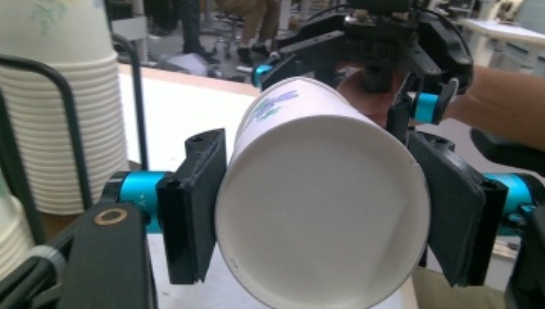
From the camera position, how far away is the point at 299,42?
235 mm

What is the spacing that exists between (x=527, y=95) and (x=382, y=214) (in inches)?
12.32

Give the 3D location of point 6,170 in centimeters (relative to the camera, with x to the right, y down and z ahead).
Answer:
(-13.8, 0.8, 17.6)

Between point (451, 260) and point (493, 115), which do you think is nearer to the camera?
point (451, 260)

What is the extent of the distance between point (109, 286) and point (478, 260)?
74 millimetres

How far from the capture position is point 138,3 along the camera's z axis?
254.2 centimetres

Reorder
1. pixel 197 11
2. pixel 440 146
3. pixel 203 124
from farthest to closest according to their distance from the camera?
pixel 197 11
pixel 203 124
pixel 440 146

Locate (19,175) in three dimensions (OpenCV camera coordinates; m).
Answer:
(-0.132, 0.011, 0.177)

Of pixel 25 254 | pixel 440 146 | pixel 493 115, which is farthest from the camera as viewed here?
pixel 493 115

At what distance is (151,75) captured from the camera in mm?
588

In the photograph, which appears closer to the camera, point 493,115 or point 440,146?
point 440,146

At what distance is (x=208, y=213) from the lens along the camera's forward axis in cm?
8.6

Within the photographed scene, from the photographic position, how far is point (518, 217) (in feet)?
0.227

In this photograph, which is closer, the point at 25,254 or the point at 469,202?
the point at 469,202

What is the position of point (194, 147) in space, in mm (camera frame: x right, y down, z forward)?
(-22, -2, 94)

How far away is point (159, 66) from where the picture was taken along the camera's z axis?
2.043m

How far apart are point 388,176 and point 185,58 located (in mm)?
2152

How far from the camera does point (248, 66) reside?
297.9 centimetres

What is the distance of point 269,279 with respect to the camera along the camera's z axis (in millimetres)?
84

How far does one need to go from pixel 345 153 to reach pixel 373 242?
24 mm

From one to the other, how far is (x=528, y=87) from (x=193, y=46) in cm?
261.3

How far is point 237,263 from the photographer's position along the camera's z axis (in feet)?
0.275

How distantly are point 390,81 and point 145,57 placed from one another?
2.823m
